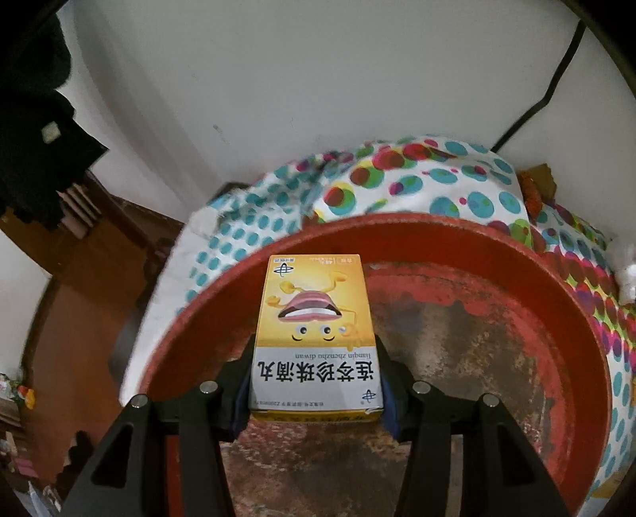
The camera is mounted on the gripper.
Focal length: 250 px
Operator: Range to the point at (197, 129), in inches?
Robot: About 16.8 inches.
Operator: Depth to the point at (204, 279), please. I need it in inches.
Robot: About 15.6 inches.
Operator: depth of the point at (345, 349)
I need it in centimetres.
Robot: About 10.0 centimetres.
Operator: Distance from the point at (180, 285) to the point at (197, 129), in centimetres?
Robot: About 34.3 centimetres.
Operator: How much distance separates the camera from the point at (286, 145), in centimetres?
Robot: About 36.9 centimetres.
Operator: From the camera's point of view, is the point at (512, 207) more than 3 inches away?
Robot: Yep.
